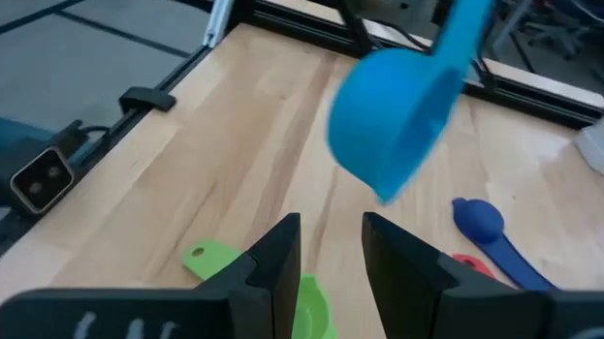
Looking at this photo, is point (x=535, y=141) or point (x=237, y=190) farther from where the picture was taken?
point (x=535, y=141)
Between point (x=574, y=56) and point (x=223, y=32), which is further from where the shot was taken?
point (x=574, y=56)
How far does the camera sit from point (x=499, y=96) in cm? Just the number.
52.9
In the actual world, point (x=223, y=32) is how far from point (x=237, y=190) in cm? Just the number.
32.3
